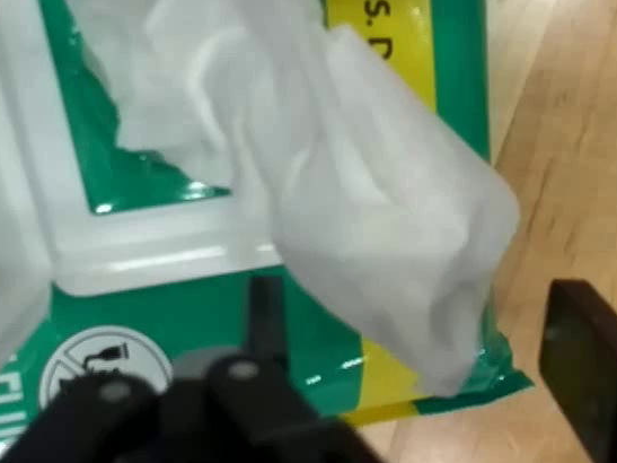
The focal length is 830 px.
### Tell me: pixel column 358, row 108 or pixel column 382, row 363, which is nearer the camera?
Pixel column 358, row 108

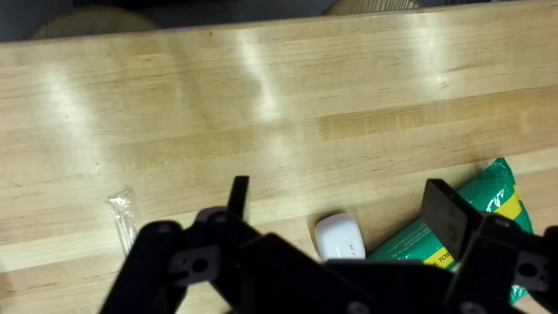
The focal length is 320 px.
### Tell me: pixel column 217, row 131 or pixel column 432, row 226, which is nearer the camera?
Pixel column 432, row 226

